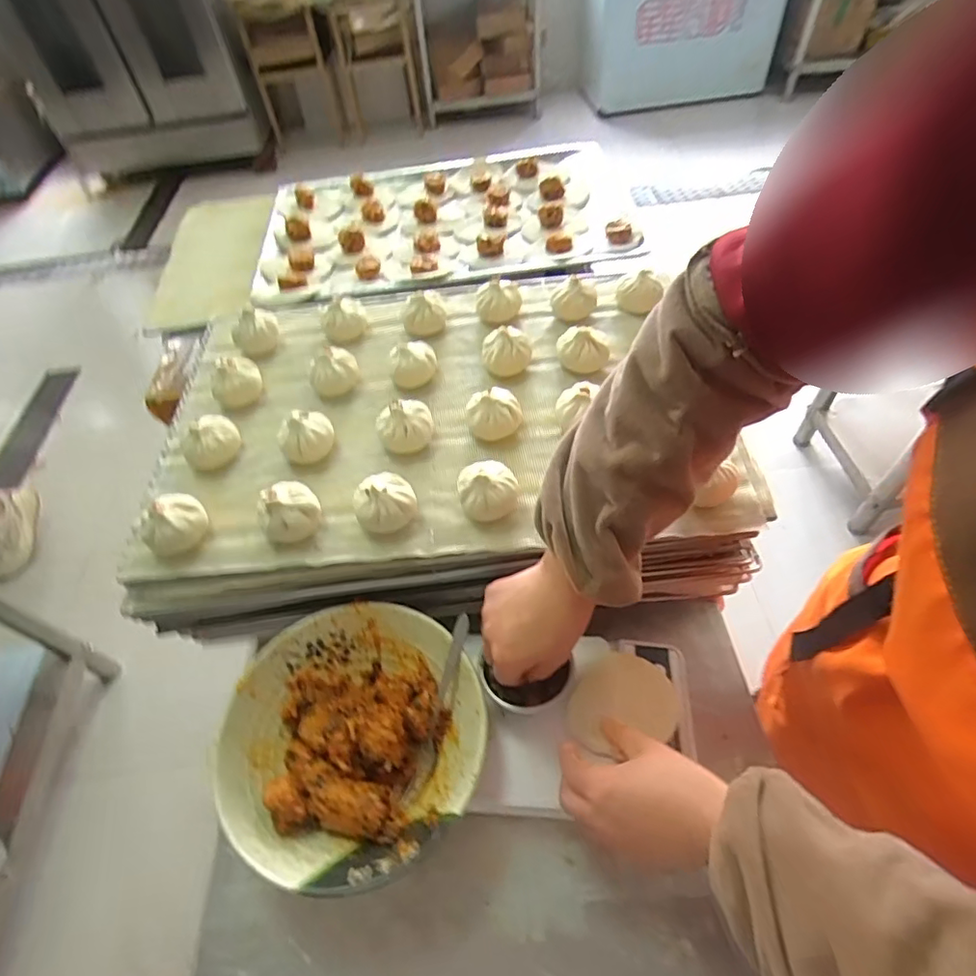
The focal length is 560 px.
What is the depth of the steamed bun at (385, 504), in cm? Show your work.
Endpoints: (352, 504), (418, 504)
Real span: about 6.0 cm
Span in pixels = 418 - 352 = 66 px
Distance = focal length * real span / span in pixels = 560 * 6.0 / 66 = 50.9 cm
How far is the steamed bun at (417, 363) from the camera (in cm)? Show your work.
Endpoints: (414, 340), (414, 391)
Real span: about 5.6 cm
Span in pixels = 391 - 340 = 51 px
Distance = focal length * real span / span in pixels = 560 * 5.6 / 51 = 61.5 cm
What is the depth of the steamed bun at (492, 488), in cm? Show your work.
Endpoints: (487, 460), (487, 524)
Real span: about 5.8 cm
Span in pixels = 524 - 460 = 64 px
Distance = focal length * real span / span in pixels = 560 * 5.8 / 64 = 50.8 cm
